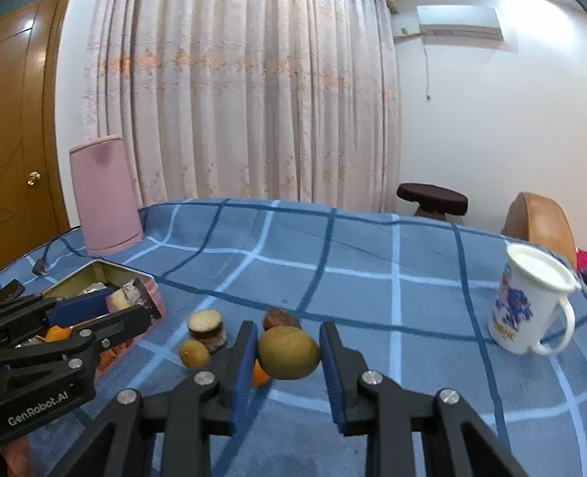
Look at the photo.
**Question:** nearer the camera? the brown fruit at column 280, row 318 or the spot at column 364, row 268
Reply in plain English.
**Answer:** Comparing the brown fruit at column 280, row 318 with the spot at column 364, row 268, the nearer to the camera is the brown fruit at column 280, row 318.

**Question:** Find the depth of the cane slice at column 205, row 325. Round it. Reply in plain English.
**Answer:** The range from the camera to the cane slice at column 205, row 325 is 8 inches.

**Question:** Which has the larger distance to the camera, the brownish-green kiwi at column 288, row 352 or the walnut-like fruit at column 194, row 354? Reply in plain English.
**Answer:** Between the walnut-like fruit at column 194, row 354 and the brownish-green kiwi at column 288, row 352, the one that lies farther from the camera is the walnut-like fruit.

